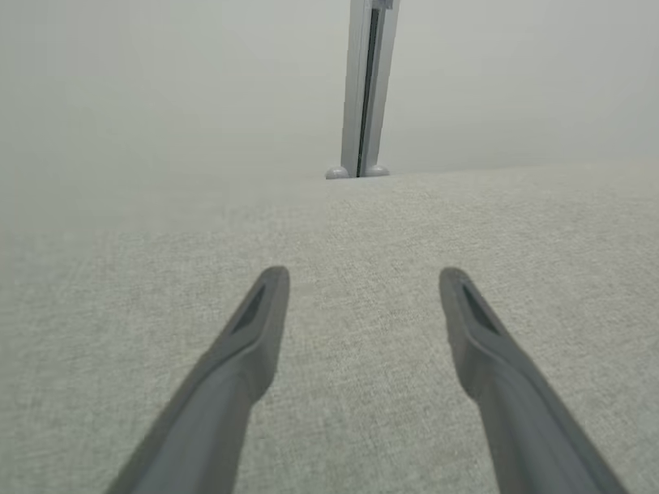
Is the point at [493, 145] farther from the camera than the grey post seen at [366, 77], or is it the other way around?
point at [493, 145]
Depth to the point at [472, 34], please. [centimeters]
56.6
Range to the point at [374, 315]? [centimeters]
19.2
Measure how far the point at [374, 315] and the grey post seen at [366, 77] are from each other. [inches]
19.3
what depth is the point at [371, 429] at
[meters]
0.145
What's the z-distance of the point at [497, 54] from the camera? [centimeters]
58.9
